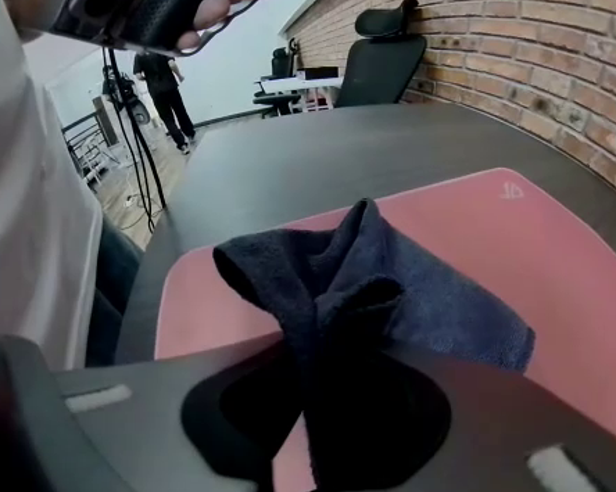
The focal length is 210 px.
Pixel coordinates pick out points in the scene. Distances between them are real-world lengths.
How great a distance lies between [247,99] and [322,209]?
4166mm

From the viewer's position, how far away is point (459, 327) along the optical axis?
0.12 m

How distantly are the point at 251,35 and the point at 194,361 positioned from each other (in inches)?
174.58

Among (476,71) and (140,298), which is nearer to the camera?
(140,298)

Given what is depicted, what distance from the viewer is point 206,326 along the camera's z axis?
0.441 ft

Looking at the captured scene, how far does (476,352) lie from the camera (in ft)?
0.35

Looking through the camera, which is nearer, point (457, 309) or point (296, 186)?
point (457, 309)

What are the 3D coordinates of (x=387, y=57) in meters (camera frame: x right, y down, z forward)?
(0.305, -0.735, 0.592)

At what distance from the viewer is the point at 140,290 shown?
0.524 feet

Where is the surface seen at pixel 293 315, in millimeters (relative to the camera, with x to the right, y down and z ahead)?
(-7, 34, 101)

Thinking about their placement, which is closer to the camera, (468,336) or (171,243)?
(468,336)

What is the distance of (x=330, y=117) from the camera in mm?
435

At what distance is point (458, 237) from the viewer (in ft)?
0.51

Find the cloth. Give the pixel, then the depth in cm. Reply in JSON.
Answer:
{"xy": [434, 295], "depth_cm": 12.4}

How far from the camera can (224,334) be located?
0.426 ft

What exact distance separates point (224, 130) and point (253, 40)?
3.91m

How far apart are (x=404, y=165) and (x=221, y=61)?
425.1 centimetres

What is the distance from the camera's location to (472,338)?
112 mm
